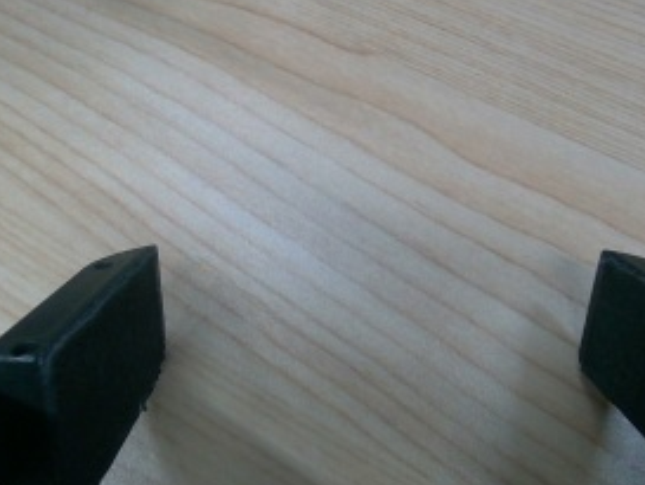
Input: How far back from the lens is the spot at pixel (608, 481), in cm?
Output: The depth is 9.1 cm.
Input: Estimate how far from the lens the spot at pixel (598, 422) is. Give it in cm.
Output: The depth is 9.6 cm.
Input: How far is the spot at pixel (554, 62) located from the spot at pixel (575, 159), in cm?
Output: My estimate is 3.3 cm.
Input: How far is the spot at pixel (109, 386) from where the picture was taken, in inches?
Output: I'd estimate 2.8 in.
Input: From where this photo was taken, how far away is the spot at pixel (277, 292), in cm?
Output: It's 10.8 cm away.
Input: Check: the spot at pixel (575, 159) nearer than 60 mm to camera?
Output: No
